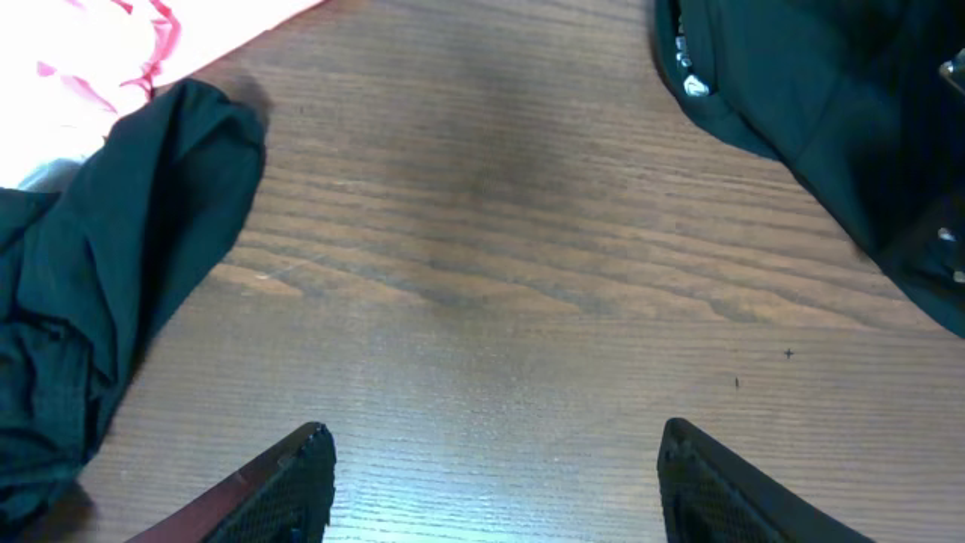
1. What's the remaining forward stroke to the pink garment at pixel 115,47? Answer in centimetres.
The pink garment at pixel 115,47 is 22.2 cm ahead.
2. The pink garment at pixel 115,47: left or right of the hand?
Left.
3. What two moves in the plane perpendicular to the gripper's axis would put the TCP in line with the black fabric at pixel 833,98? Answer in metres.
It's 0.214 m right and 0.037 m up in the gripper's frame.
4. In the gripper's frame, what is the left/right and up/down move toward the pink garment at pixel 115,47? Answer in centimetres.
To line the gripper up with the pink garment at pixel 115,47 in its own frame, it should move 20.3 cm left and 6.6 cm up.
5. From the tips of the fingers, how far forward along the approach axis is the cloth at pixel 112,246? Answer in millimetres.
It's 129 mm.
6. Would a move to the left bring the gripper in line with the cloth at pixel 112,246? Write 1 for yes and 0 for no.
1
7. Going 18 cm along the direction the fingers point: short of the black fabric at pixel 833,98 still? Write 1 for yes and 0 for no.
1
